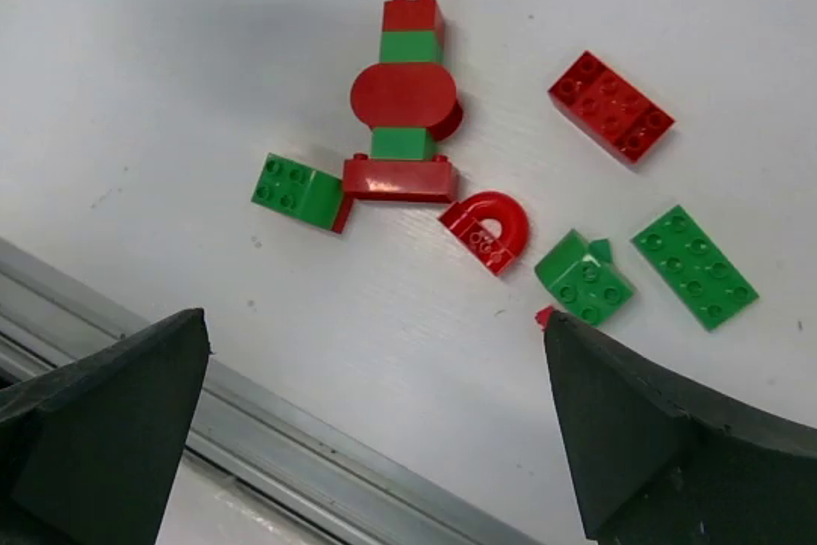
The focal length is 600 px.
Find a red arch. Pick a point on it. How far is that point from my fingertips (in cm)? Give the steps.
Where the fingertips would meet: at (373, 327), depth: about 14.9 cm
Red arch: at (488, 227), depth: about 35.2 cm
Forward = object depth - fingertip depth = 35.2 - 14.9 = 20.3 cm
Right of the fingertips: about 6.0 cm
Down from the fingertips: about -3.3 cm
Total distance = sqrt(forward^2 + right^2 + down^2) = sqrt(20.3^2 + 6.0^2 + (-3.3)^2) = 21.4 cm
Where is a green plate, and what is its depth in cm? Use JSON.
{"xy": [695, 266], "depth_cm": 31.6}
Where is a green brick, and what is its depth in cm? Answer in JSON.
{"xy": [295, 189], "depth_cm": 34.7}
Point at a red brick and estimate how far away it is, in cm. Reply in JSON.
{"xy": [612, 106], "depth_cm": 32.4}
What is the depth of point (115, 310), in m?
0.418
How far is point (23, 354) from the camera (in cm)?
43.9
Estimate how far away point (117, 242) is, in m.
0.419
